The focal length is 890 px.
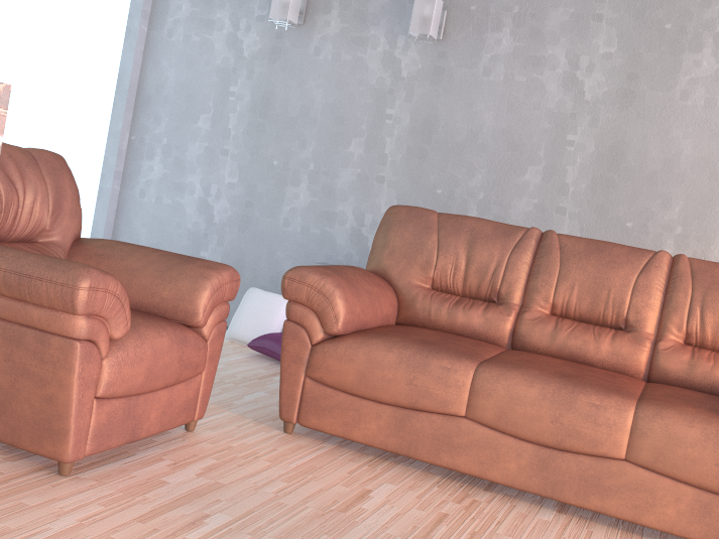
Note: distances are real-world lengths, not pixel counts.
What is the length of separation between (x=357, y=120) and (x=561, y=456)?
2699mm

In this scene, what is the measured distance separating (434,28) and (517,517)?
2878 mm

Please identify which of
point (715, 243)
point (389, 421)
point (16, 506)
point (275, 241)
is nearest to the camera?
point (16, 506)

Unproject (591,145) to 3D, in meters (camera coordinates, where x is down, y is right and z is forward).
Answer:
(-0.66, 1.24, 4.75)

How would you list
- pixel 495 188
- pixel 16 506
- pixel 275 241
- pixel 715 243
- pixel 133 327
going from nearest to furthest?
pixel 16 506 < pixel 133 327 < pixel 715 243 < pixel 495 188 < pixel 275 241

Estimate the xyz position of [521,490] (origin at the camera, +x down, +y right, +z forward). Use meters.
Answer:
(0.77, 0.57, 3.17)

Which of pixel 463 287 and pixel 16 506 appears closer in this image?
pixel 16 506

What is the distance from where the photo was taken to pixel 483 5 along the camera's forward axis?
4948 mm

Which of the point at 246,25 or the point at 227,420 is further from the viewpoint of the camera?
the point at 246,25

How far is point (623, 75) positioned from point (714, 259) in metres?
1.06

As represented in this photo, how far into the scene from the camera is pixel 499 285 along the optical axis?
3.89 metres

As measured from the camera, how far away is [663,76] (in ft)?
15.1

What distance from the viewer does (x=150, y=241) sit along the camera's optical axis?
5.75 meters

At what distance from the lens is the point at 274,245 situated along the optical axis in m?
5.43

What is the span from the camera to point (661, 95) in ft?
15.2

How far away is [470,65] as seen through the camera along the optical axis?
4.98m

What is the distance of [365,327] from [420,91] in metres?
1.94

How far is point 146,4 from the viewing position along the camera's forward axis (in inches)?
224

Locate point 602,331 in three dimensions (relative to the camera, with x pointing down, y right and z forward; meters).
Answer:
(0.25, 0.99, 3.68)

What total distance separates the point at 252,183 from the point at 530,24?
6.23 ft

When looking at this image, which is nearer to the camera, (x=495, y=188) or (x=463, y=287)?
(x=463, y=287)

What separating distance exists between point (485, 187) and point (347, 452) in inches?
81.5

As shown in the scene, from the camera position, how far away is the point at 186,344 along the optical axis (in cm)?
305
